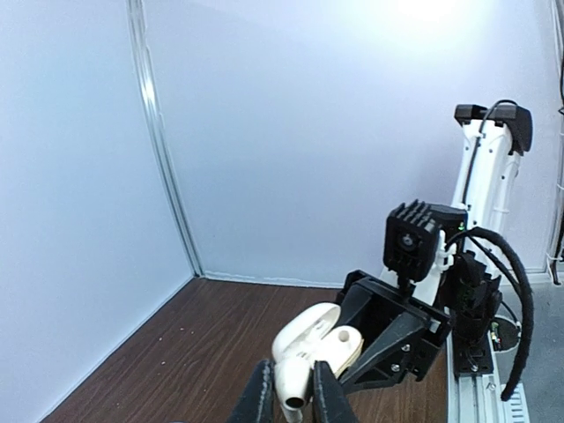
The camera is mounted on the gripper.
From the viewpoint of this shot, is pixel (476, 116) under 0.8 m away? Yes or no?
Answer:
Yes.
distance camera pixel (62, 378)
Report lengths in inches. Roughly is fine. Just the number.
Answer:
18
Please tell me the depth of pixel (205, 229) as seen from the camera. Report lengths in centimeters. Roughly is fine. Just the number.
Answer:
88
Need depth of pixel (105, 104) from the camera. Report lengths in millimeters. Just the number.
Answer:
627
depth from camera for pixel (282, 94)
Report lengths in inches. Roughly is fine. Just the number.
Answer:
25
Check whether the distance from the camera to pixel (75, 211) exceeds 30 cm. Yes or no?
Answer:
Yes.
